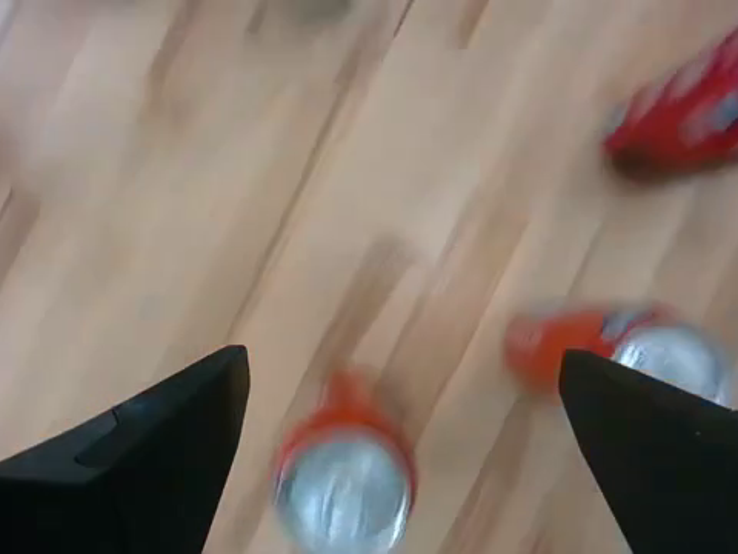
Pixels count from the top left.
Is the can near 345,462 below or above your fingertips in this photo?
below

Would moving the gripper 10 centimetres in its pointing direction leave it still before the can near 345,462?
no

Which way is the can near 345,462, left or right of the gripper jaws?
left

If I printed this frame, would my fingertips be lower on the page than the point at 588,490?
no

